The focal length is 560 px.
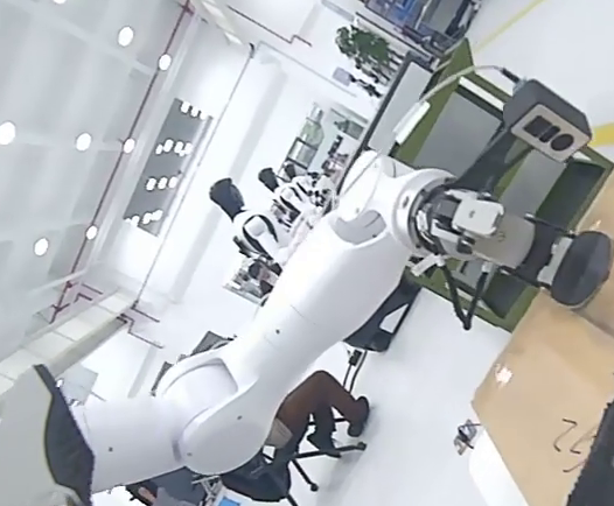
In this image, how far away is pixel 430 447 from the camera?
89.90 inches

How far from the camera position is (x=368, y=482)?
8.802ft

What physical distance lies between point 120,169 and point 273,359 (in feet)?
20.30

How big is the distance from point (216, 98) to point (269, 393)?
234.27 inches

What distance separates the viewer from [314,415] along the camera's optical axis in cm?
308.3

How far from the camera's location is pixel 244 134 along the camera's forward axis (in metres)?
6.14

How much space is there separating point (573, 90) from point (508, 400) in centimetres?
262.7

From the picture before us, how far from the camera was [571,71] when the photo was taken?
279.7 centimetres

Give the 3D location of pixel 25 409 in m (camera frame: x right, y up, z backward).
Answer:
(-0.052, -0.028, -0.102)

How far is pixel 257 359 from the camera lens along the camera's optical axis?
22.72 inches

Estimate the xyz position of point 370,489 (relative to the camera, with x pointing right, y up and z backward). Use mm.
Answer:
(277, -1159, -2614)

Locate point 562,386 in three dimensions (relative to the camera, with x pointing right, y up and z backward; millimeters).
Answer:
(177, -94, -374)

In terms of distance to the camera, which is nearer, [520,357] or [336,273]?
[520,357]

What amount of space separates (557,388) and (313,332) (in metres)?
0.26

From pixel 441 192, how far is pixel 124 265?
20.415 feet

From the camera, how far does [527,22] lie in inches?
154.64

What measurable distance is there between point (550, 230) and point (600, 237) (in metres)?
0.04

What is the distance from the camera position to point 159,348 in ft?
20.07

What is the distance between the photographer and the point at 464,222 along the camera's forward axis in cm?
39.7
